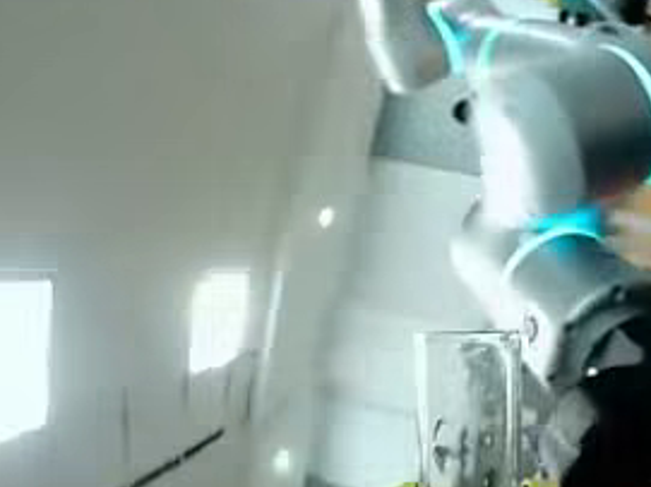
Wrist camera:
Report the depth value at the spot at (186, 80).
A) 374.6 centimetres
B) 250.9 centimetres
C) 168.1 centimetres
B)
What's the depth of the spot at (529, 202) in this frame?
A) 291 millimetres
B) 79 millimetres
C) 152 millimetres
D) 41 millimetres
A)
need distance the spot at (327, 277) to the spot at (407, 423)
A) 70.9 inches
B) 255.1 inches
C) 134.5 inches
A)
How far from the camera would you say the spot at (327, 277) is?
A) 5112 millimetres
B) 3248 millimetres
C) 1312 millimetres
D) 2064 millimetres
A)
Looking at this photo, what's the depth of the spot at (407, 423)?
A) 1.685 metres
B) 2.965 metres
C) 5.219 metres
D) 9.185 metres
C)
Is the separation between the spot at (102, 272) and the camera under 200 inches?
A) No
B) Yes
B)
